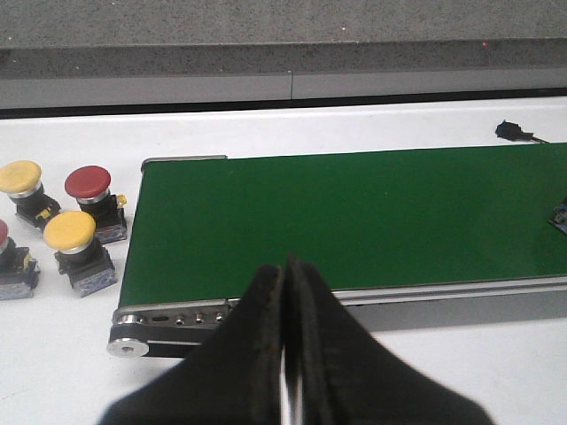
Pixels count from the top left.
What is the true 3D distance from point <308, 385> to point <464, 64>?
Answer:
0.573 meters
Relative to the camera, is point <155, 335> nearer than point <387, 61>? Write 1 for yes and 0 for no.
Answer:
1
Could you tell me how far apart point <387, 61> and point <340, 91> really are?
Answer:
0.072 meters
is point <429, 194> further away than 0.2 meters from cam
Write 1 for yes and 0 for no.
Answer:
1
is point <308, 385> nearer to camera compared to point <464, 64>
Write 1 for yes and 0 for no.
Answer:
1
